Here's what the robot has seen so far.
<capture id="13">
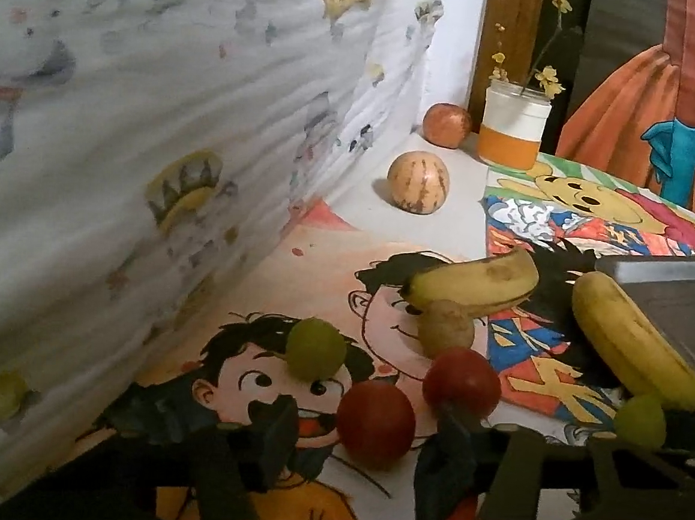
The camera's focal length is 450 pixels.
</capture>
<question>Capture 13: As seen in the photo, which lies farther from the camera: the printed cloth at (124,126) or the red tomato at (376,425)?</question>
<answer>the red tomato</answer>
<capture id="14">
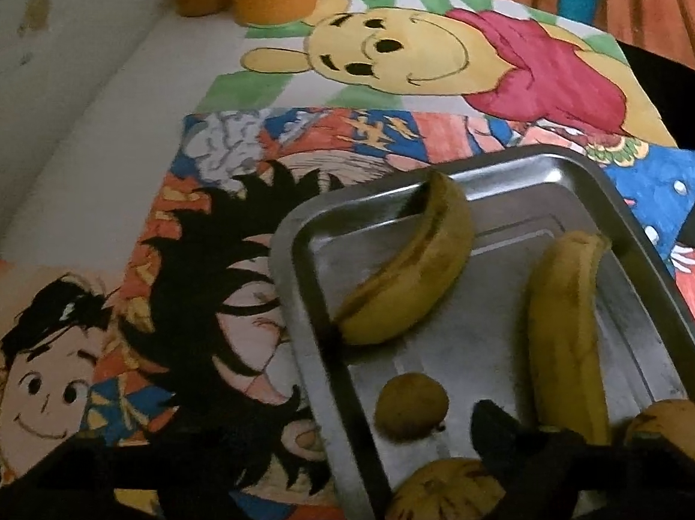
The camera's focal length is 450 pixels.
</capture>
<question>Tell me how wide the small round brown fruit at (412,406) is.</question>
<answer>approximately 1.2 inches</answer>
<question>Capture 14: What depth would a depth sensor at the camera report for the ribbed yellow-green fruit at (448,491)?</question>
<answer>approximately 5.6 inches</answer>
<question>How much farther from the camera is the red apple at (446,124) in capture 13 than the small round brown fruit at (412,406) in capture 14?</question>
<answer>13.8 inches</answer>
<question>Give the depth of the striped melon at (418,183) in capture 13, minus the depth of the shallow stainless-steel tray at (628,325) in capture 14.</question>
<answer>5.1 inches</answer>
